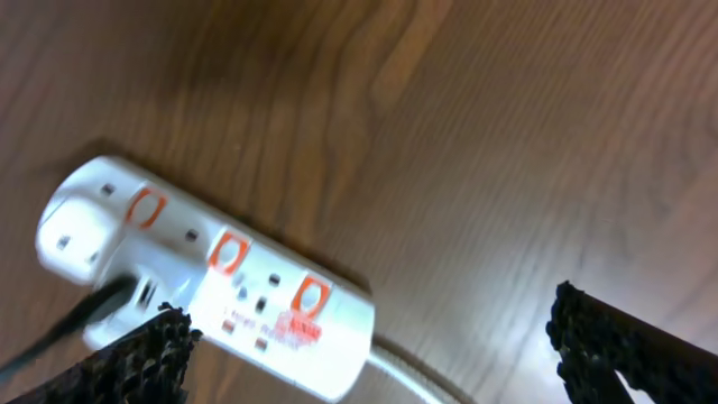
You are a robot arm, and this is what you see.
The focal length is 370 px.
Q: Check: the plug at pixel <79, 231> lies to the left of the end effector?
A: yes
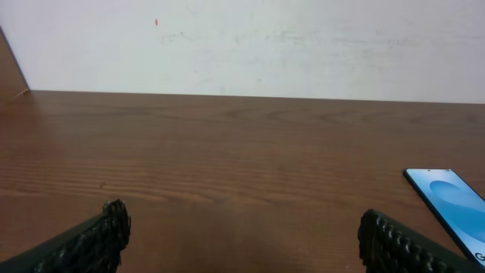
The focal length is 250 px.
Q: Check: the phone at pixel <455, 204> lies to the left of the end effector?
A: no
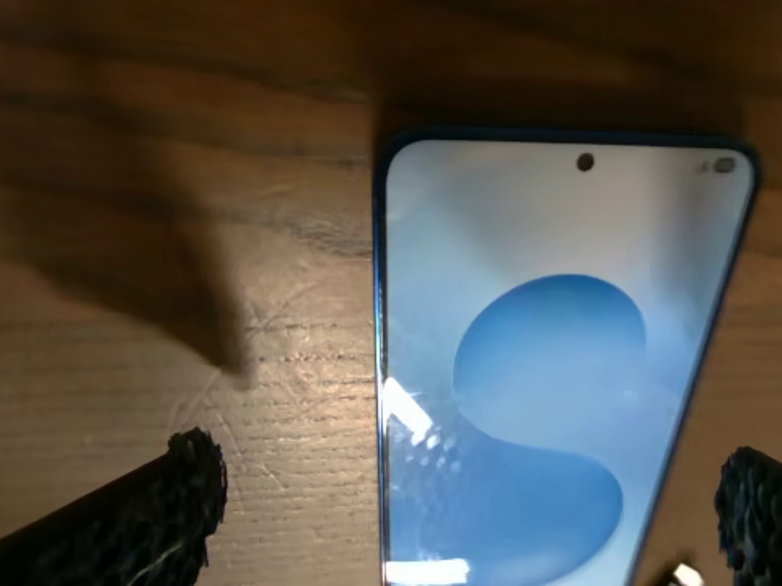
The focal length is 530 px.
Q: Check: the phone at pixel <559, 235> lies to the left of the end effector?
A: no
